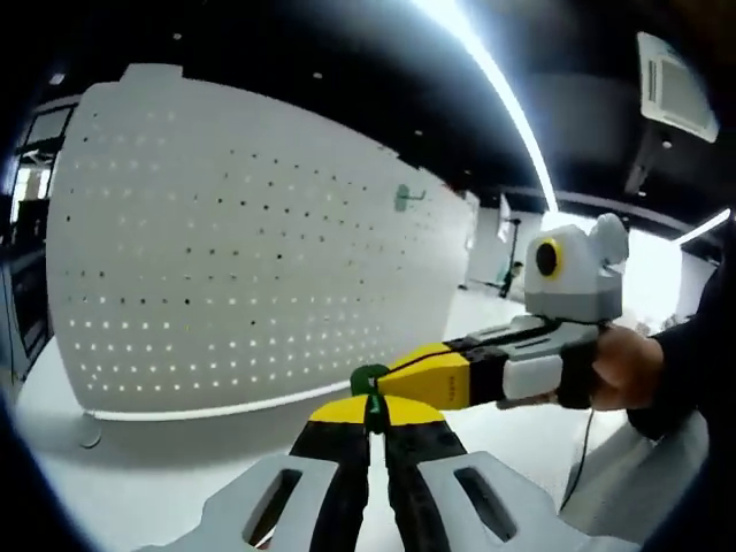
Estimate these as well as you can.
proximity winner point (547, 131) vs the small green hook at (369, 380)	small green hook at (369, 380)
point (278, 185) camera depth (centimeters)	24
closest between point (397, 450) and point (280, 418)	point (397, 450)
